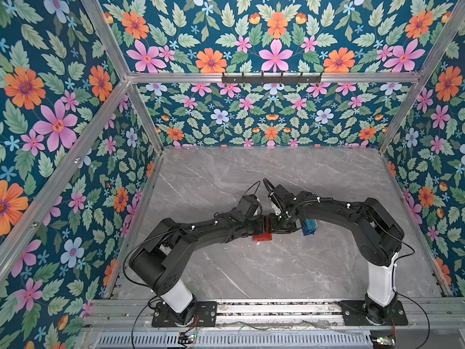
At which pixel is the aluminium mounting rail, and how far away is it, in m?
(240, 315), 0.769 m
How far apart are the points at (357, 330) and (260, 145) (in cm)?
88.2
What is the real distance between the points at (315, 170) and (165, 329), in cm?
85.8
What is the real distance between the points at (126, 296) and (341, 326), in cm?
72.7
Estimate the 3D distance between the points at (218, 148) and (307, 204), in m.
0.726
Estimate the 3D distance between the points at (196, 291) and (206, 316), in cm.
9.2
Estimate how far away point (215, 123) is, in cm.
115.7
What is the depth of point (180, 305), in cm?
62.3
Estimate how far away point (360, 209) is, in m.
0.550
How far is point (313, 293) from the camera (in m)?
0.806
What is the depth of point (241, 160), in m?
1.179
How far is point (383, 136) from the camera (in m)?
1.210
